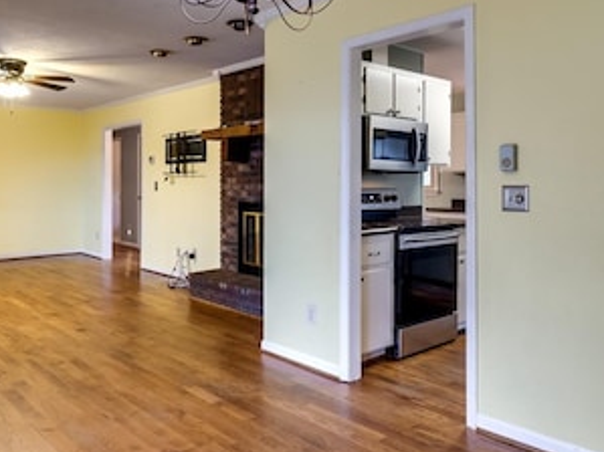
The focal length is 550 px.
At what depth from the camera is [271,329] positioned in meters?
4.00

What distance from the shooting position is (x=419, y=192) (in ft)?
15.9

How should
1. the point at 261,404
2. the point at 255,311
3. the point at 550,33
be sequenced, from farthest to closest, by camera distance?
the point at 255,311, the point at 261,404, the point at 550,33

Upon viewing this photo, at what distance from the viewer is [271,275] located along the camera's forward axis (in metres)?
3.95

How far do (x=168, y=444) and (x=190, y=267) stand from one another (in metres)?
4.21

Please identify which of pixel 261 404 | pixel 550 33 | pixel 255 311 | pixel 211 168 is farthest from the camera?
pixel 211 168

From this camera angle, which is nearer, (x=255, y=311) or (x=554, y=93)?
(x=554, y=93)

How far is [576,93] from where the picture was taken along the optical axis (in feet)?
8.07

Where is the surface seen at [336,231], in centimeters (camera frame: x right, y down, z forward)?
(20, 2, 349)

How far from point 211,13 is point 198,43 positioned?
0.80m

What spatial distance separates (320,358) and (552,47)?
7.37 feet

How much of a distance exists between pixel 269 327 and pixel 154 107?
4.30 meters

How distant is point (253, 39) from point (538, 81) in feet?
8.69

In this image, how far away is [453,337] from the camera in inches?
174

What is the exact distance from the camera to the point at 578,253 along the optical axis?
2.51m

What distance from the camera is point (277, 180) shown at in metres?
3.85

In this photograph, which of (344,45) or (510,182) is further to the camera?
(344,45)

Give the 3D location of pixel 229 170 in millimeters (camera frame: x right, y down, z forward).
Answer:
(-806, -623, 5919)

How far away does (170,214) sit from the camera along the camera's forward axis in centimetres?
714

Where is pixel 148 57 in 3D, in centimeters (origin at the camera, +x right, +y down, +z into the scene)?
(-149, -164, 510)

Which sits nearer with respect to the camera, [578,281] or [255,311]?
[578,281]

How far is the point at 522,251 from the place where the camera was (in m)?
2.68

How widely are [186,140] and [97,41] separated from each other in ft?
7.43
